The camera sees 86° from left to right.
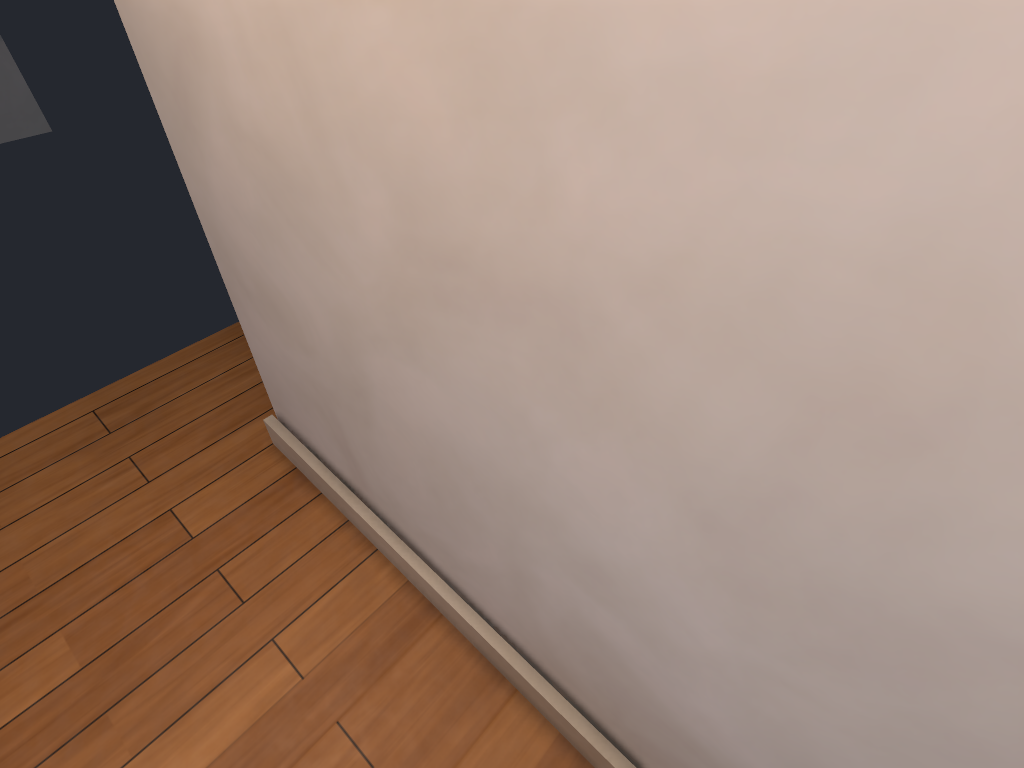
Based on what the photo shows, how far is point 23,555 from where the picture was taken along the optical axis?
144.5 cm

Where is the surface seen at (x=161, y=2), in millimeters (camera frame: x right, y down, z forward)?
(-509, -554, 792)

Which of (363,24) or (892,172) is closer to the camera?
(892,172)

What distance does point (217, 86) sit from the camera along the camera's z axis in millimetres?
811

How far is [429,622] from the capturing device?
4.593ft

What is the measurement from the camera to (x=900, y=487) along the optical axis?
16.22 inches

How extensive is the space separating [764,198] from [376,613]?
1.364 metres

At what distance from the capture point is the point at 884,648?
507 millimetres

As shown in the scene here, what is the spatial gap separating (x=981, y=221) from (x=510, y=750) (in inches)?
52.19

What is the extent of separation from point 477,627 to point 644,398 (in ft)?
3.114

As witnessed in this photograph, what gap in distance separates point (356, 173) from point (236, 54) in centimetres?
25.0

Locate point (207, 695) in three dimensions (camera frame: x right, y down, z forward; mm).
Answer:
(-702, 718, 1257)

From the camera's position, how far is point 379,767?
3.894ft

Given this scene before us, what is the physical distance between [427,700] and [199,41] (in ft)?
4.437

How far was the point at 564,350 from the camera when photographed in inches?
23.32

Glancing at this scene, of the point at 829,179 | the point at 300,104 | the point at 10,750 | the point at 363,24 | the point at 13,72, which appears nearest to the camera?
the point at 829,179

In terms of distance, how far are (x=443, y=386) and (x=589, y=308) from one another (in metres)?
0.354

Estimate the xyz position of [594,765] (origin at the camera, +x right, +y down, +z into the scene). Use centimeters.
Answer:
(18.2, 84.4, 120.6)

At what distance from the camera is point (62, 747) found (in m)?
1.173

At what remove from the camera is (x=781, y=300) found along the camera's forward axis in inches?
15.66

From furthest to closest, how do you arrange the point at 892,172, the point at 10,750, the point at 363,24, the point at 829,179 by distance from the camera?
the point at 10,750, the point at 363,24, the point at 829,179, the point at 892,172

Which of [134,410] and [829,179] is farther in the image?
[134,410]

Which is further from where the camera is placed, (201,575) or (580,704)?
(201,575)
